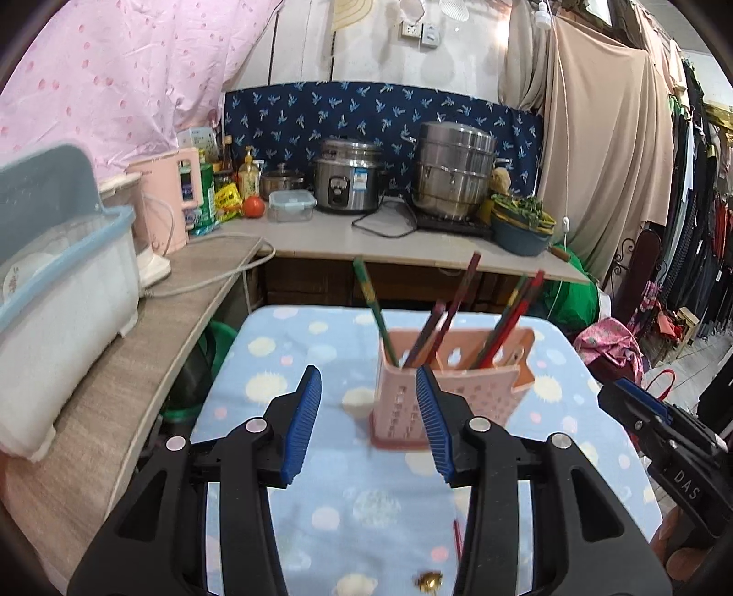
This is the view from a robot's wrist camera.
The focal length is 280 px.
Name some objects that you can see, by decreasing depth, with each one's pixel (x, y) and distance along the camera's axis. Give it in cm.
silver rice cooker: [347, 172]; 85.2 cm
red tomato: [254, 206]; 84.3 cm
clear plastic container: [285, 205]; 80.7 cm
red chopstick: [461, 292]; 27.7 cm
red chopstick: [536, 284]; 25.9 cm
pink plastic basket: [494, 394]; 25.8 cm
green chopstick: [359, 266]; 23.7 cm

